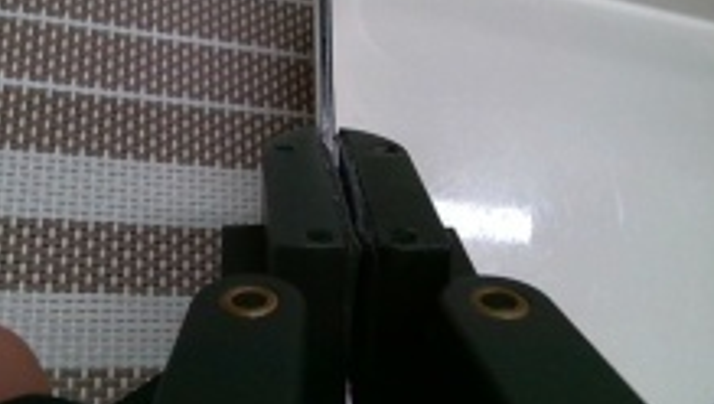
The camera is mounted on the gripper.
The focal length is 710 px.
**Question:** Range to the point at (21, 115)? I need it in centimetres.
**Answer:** 11 cm

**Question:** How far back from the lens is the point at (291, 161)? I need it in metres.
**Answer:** 0.09 m

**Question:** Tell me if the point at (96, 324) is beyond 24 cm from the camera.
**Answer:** No

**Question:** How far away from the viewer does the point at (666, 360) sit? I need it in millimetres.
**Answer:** 151 mm

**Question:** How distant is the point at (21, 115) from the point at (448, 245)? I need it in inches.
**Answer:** 3 in

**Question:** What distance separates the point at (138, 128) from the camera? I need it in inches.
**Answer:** 5 in

